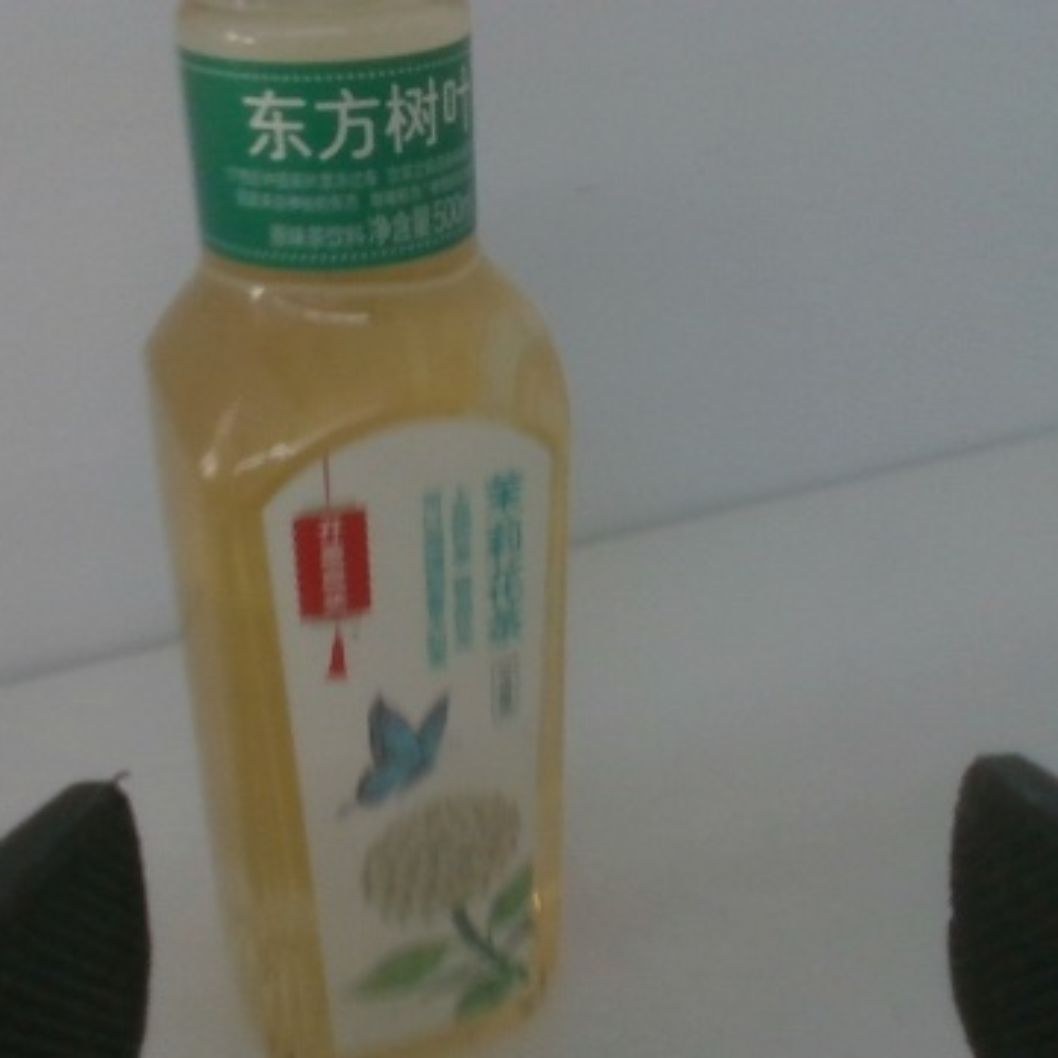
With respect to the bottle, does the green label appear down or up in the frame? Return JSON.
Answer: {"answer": "up"}
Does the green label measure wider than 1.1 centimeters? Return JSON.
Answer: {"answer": true}
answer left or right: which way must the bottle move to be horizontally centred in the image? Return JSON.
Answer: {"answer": "right"}
